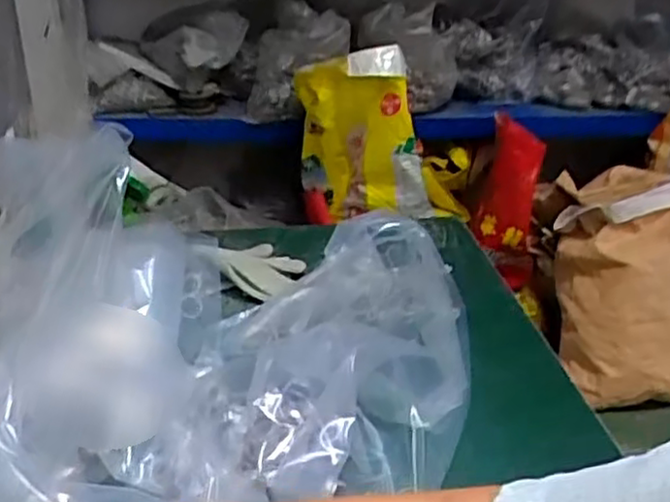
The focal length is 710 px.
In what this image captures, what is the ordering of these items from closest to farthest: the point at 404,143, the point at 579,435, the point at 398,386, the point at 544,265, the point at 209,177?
the point at 398,386 → the point at 579,435 → the point at 404,143 → the point at 544,265 → the point at 209,177

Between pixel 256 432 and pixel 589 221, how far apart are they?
133.4 centimetres

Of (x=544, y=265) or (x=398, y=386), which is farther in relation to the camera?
(x=544, y=265)

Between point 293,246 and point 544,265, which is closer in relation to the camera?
point 293,246

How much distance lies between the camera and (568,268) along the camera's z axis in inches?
67.34

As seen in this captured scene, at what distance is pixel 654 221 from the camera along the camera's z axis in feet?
5.306

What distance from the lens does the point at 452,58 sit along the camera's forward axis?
181.5 centimetres

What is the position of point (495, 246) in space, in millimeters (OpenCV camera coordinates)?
(388, -11, 1723)

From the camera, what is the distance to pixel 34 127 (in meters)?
0.774

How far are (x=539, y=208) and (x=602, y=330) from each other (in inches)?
13.47

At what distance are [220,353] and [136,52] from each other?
1.597 m

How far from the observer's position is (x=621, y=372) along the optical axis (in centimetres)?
158.8

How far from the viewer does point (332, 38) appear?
168.7 cm

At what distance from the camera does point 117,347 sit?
0.596 metres

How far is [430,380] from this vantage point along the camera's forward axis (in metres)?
0.564

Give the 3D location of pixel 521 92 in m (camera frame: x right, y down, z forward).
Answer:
(0.506, -0.431, 1.944)

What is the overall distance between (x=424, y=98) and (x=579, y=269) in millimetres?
570

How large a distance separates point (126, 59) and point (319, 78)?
2.199ft

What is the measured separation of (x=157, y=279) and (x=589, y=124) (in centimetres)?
154.7

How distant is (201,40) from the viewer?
197.2 cm

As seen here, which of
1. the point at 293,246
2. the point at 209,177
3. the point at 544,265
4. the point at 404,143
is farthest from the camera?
the point at 209,177

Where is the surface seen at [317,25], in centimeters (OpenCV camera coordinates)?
(-4.1, -52.3, 165.5)

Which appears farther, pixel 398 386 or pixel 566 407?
pixel 566 407
